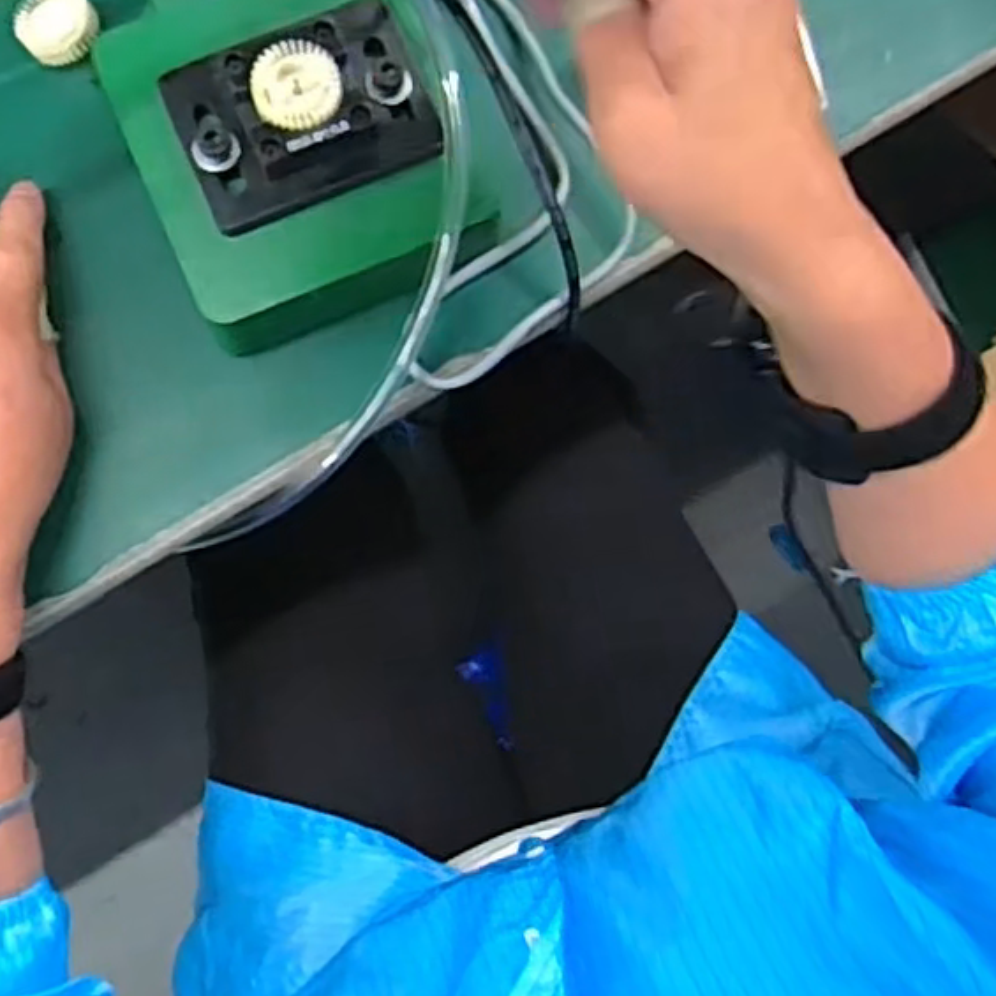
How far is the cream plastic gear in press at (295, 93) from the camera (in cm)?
39.1
